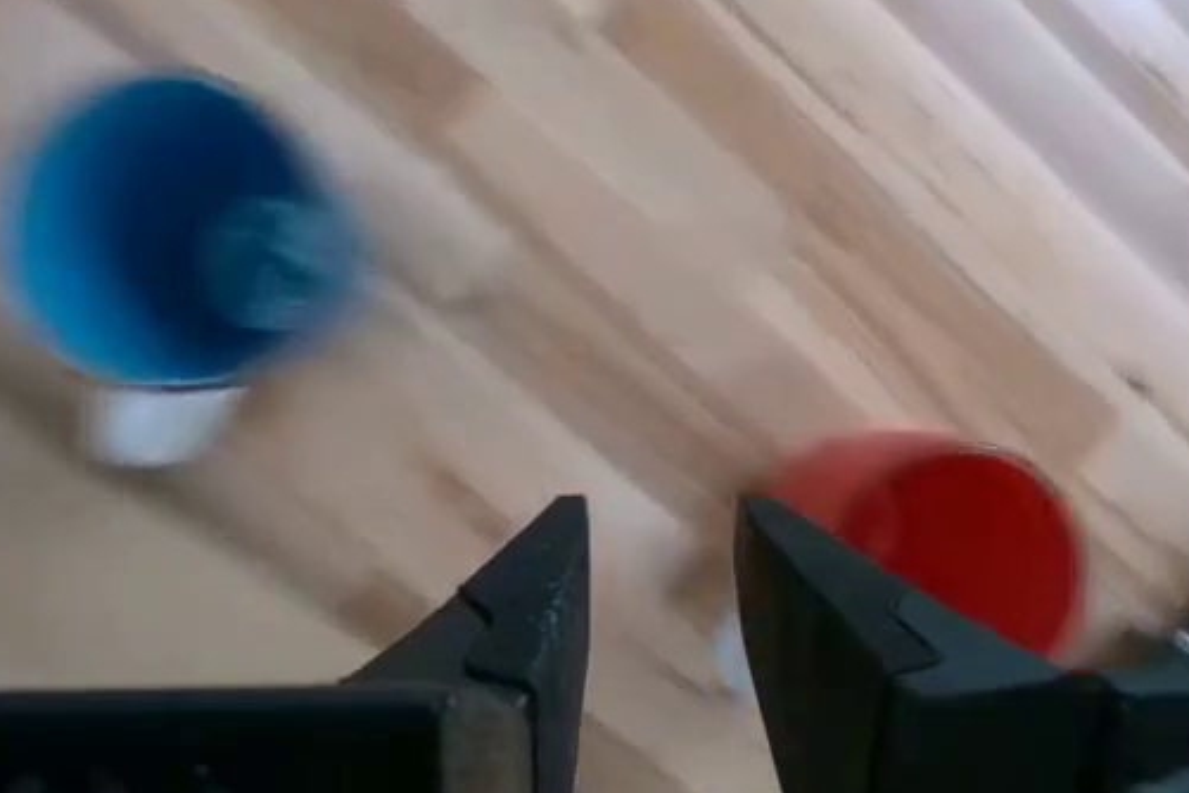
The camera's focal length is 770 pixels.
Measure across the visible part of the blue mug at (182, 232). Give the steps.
Real span ≈ 8.5 cm
Edges: (56, 353), (286, 134)
Span in pixels = √((286 − 56)² + (353 − 134)²) = 318 px
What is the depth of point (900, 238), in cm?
33.1
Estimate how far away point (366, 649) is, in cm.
28.1
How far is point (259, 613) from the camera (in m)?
0.273
